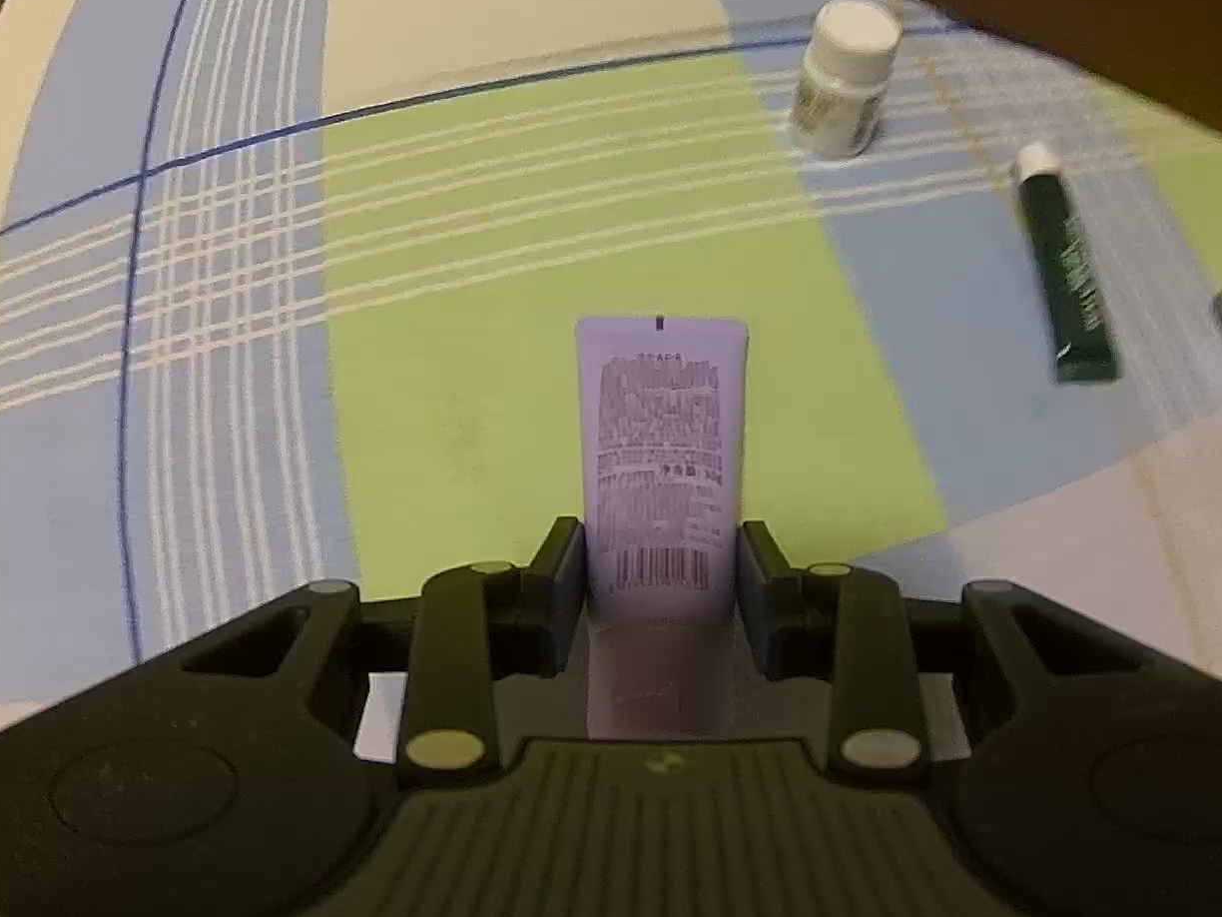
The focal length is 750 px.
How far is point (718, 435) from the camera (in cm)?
12.9
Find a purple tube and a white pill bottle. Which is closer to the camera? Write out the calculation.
Purple tube: pixel (660, 382), depth ≈ 12.7 cm
White pill bottle: pixel (849, 61), depth ≈ 19.3 cm
Comparison: 12.7 < 19.3
Answer: purple tube
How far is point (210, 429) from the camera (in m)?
0.178
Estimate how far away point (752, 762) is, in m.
0.058
